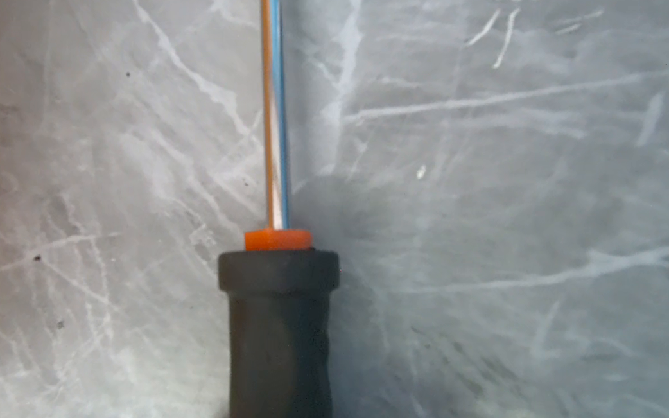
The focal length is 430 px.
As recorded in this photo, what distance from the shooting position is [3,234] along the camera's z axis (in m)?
0.101

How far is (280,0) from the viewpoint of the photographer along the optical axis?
0.337 ft

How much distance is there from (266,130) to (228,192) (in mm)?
17

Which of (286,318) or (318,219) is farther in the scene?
(318,219)

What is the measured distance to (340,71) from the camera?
0.103 meters

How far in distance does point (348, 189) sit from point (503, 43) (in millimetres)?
46

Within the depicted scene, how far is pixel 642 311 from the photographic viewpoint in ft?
0.322

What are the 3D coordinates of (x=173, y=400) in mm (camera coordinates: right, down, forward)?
(-39, 43, 98)

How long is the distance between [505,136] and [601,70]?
0.95 inches

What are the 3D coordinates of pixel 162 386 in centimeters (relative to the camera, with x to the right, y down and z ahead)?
(-4.1, 4.0, 9.8)

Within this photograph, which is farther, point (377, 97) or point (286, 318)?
point (377, 97)

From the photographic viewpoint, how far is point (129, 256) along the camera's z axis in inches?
3.95

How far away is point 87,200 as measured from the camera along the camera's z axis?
3.99 inches

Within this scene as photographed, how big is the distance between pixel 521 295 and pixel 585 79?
4.7cm

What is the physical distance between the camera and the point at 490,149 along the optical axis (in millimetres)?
101

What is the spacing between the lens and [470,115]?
102mm

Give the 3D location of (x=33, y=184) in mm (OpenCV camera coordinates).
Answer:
(-75, -6, 102)

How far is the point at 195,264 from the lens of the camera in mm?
100

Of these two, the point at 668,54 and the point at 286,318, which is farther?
the point at 668,54

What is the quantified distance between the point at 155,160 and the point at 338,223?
0.153 ft

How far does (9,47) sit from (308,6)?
7.6 cm
